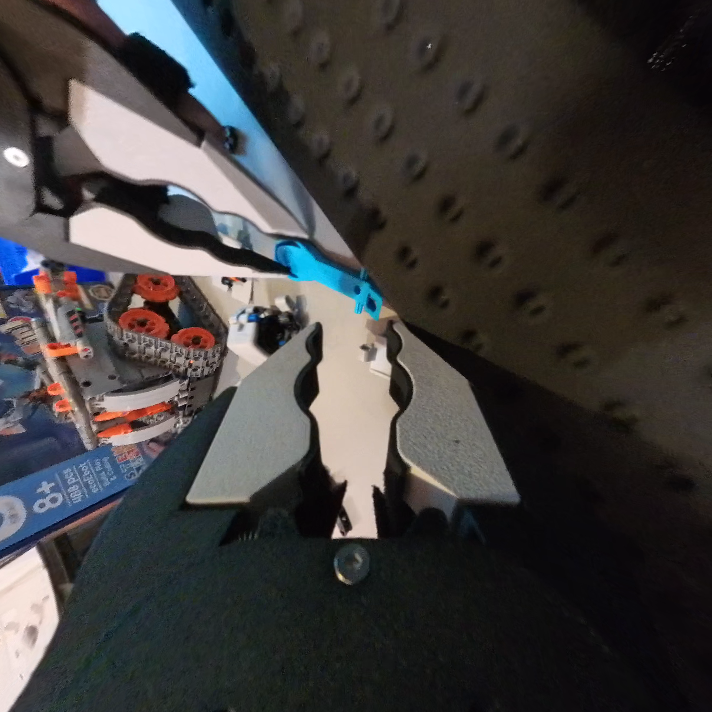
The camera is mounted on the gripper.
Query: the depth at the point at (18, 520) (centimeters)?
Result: Roughly 29.6 cm.
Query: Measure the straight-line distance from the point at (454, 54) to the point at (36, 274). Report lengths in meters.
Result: Roughly 0.590 m.
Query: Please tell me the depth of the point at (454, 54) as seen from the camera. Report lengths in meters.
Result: Roughly 0.093 m.
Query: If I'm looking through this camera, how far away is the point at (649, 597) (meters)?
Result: Roughly 0.102 m.
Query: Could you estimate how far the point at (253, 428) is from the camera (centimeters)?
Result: Roughly 7.9 cm.
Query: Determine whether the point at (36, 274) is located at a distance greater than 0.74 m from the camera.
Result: No.
